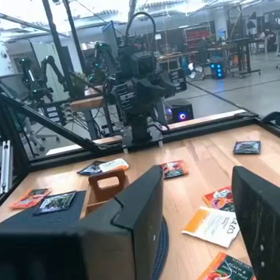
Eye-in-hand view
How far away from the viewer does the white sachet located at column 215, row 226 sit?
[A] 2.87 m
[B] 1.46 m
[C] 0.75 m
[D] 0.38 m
D
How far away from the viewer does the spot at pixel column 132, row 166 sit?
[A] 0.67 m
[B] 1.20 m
A
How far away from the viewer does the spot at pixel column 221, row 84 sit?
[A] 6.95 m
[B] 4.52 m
B
